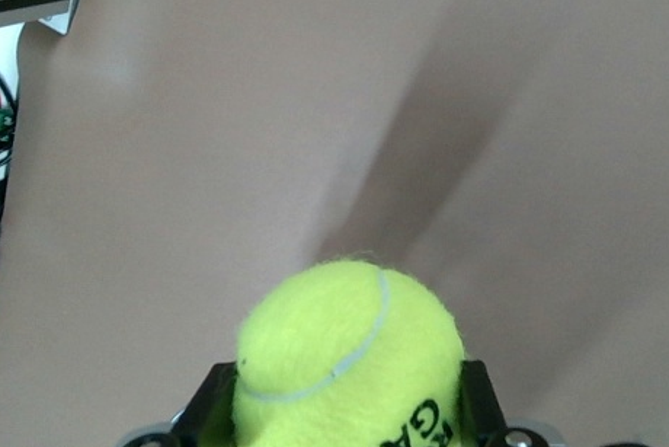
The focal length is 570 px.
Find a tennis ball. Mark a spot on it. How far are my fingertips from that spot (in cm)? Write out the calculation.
Where the fingertips would meet: at (348, 385), depth ≈ 16.4 cm
Tennis ball: at (351, 351), depth ≈ 12.7 cm
Forward = object depth - fingertip depth = 12.7 - 16.4 = -3.7 cm
Right of the fingertips ≈ 0.3 cm
Down from the fingertips ≈ -2.1 cm
Total distance = √(forward² + right² + down²) = √((-3.7)² + 0.3² + (-2.1)²) = 4.3 cm
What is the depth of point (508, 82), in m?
0.422
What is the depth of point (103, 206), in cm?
56.4
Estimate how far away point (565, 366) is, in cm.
51.7
